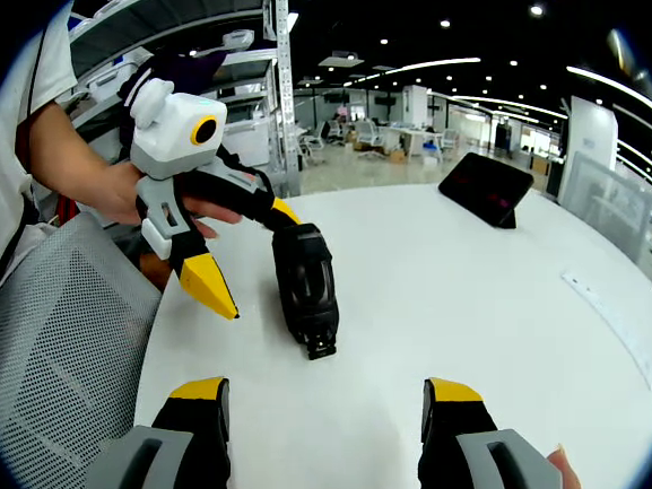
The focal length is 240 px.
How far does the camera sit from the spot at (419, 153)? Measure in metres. The estimated depth of the spot at (419, 153) from the camera is 4.009 metres.
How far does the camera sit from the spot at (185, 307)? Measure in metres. The estimated depth of the spot at (185, 307) from the camera is 0.238 metres.
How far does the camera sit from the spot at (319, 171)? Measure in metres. The estimated depth of the spot at (319, 171) from the camera is 3.451 metres.
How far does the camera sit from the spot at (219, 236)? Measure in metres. The estimated depth of the spot at (219, 236) from the camera is 0.382 metres.
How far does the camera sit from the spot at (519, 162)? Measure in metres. The estimated depth of the spot at (519, 162) from the camera is 3.804 metres.
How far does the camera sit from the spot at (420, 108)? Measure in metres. The estimated depth of the spot at (420, 108) from the camera is 4.419 metres.
